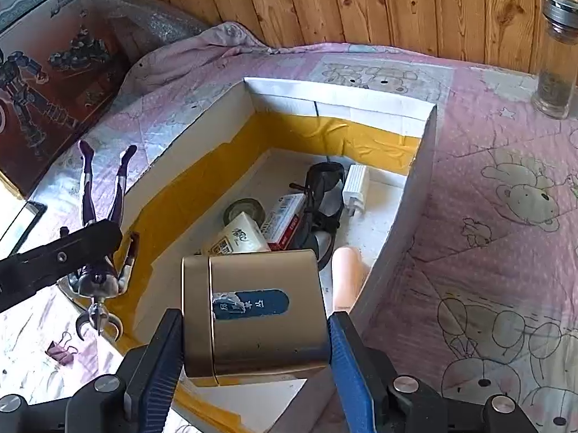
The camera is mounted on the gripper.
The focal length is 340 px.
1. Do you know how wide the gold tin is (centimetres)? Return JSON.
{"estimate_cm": 5.1}
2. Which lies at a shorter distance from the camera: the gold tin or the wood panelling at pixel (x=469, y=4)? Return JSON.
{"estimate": "gold tin"}
